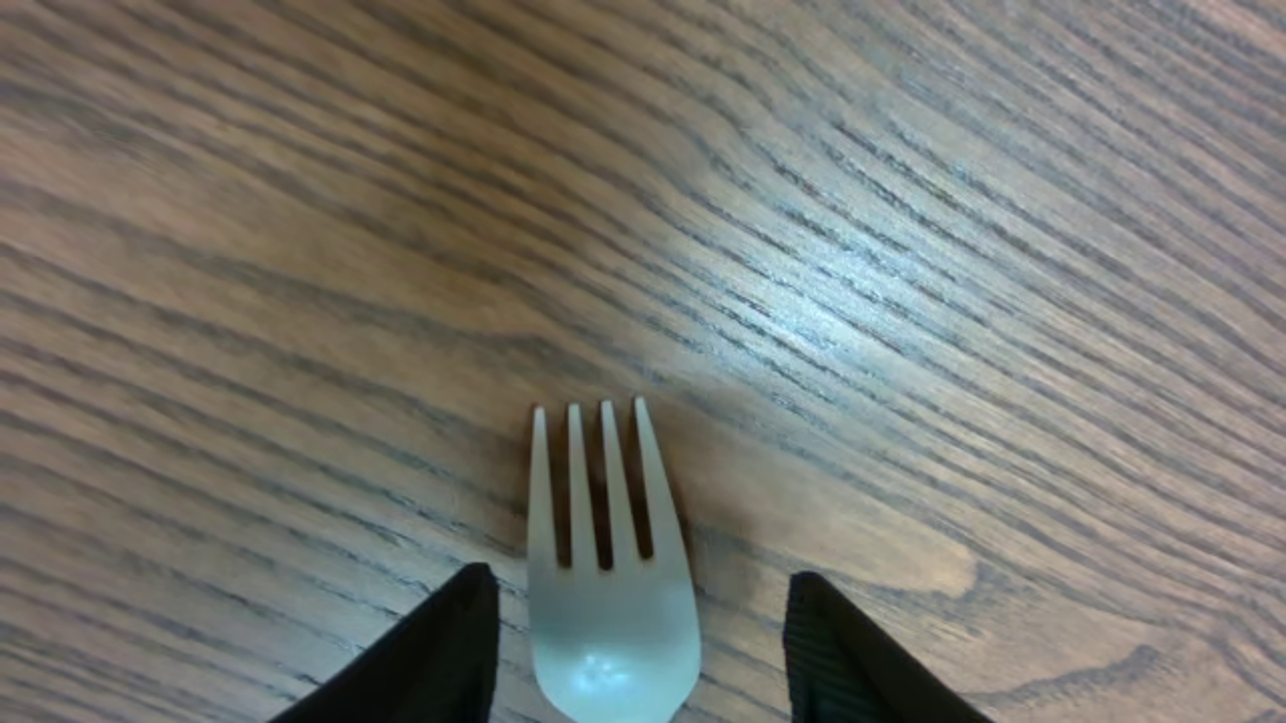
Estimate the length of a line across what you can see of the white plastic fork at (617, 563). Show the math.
Real span ≈ 2.5 cm
Opposite edges: (530, 572), (686, 556)
Span in the image = √((686 - 530)² + (572 - 556)²) = 157 px
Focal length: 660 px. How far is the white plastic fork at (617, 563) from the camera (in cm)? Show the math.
Depth = focal length · real span / span in the image = 660 · 2.5 / 157 = 10.5 cm
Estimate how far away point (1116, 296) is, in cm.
10.5
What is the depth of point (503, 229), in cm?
9.8
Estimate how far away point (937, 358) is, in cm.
10.5
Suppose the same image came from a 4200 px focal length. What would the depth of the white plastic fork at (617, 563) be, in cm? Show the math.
Depth = focal length · real span / span in the image = 4200 · 2.5 / 157 = 66.9 cm
